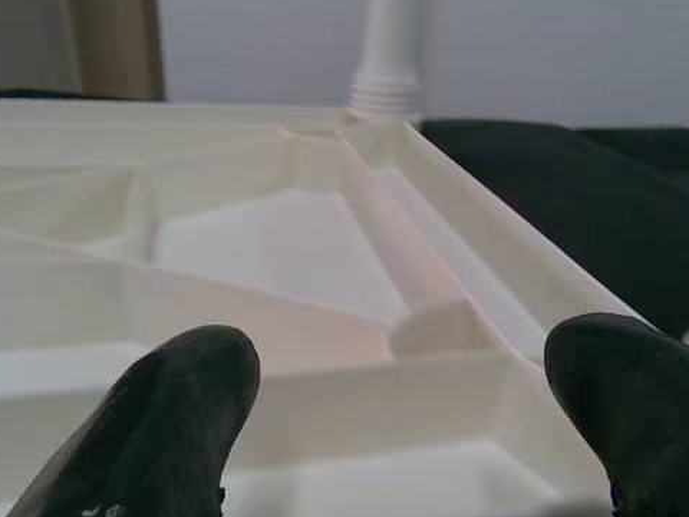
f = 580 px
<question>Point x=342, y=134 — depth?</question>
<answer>26.0cm.</answer>
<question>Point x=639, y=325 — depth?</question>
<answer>8.9cm.</answer>
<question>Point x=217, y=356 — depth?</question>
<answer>8.7cm.</answer>
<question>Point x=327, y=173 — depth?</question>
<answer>26.5cm.</answer>
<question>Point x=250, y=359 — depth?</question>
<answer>9.6cm.</answer>
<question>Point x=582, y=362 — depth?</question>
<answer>8.7cm.</answer>
